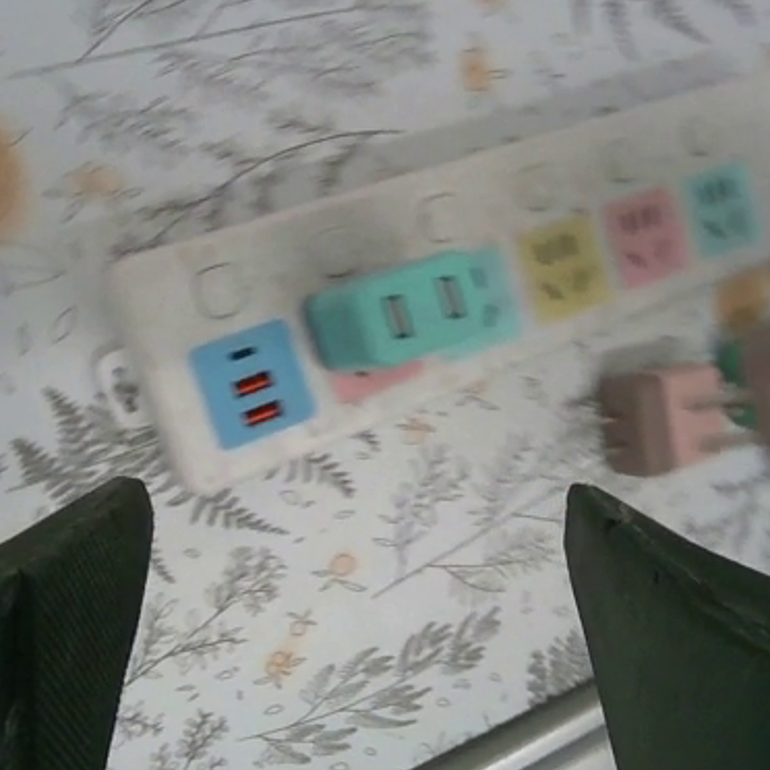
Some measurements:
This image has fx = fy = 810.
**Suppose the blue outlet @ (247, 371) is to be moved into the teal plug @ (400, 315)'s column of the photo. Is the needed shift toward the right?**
Yes.

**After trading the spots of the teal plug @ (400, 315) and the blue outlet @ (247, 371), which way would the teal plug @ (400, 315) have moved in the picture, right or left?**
Left.

